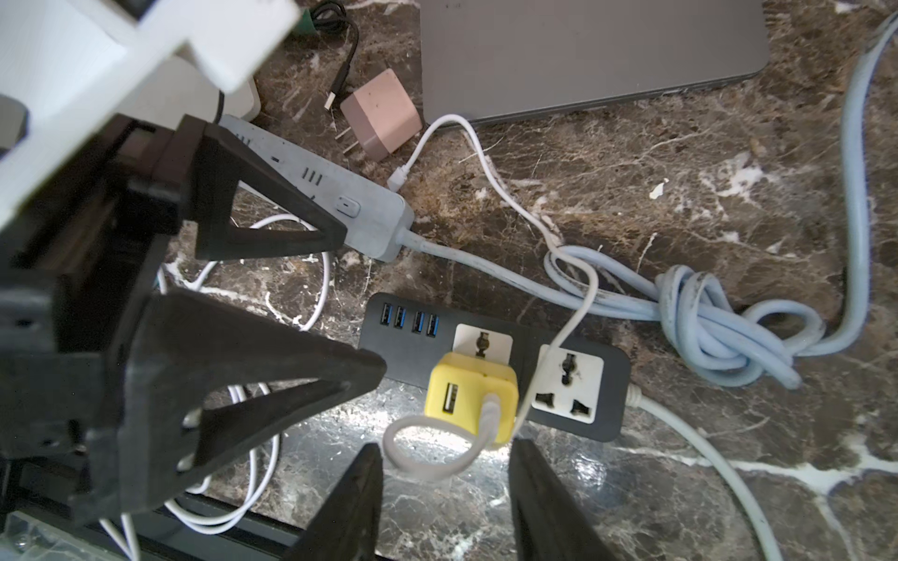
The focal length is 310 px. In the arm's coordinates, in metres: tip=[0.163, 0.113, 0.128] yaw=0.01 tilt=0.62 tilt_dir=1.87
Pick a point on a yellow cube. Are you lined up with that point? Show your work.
Yellow cube: at (468, 400)
Going straight down, the gripper lands at: (470, 412)
Error right in the picture: about -0.001 m
Error up in the picture: about 0.004 m
Picture right, in the arm's axes = (cos(yaw), sin(yaw)) = (cos(0.01), sin(0.01)) = (1.000, 0.010)
Picture up, in the arm's axes = (-sin(yaw), cos(yaw)) = (-0.010, 1.000)
Move = error right * picture right + error up * picture up = -0.001 * (1.000, 0.010) + 0.004 * (-0.010, 1.000) = (-0.001, 0.004) m
Goal = tip + move = (0.163, 0.113) + (-0.001, 0.004) = (0.162, 0.117) m
Length of the move = sqrt((-0.001)^2 + 0.004^2) = 0.004 m
Lined up (within 0.02 m)? 0.004 < 0.02, so yes
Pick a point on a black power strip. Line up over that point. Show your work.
Black power strip: at (413, 354)
Going straight down, the gripper lands at: (470, 412)
Error right in the picture: about -0.041 m
Error up in the picture: about 0.018 m
Picture right, in the arm's axes = (cos(yaw), sin(yaw)) = (cos(0.01), sin(0.01)) = (1.000, 0.010)
Picture up, in the arm's axes = (-sin(yaw), cos(yaw)) = (-0.010, 1.000)
Move = error right * picture right + error up * picture up = -0.041 * (1.000, 0.010) + 0.018 * (-0.010, 1.000) = (-0.041, 0.018) m
Goal = tip + move = (0.163, 0.113) + (-0.041, 0.018) = (0.122, 0.131) m
Length of the move = sqrt((-0.041)^2 + 0.018^2) = 0.045 m
Lined up before moving (within 0.02 m)? 0.045 >= 0.02, so no
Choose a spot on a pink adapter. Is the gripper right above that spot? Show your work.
Pink adapter: at (381, 117)
Going straight down, the gripper lands at: (470, 412)
Error right in the picture: about -0.067 m
Error up in the picture: about 0.169 m
Picture right, in the arm's axes = (cos(yaw), sin(yaw)) = (cos(0.01), sin(0.01)) = (1.000, 0.010)
Picture up, in the arm's axes = (-sin(yaw), cos(yaw)) = (-0.010, 1.000)
Move = error right * picture right + error up * picture up = -0.067 * (1.000, 0.010) + 0.169 * (-0.010, 1.000) = (-0.069, 0.168) m
Goal = tip + move = (0.163, 0.113) + (-0.069, 0.168) = (0.094, 0.281) m
Length of the move = sqrt((-0.069)^2 + 0.168^2) = 0.182 m
Lined up (within 0.02 m)? 0.182 >= 0.02, so no
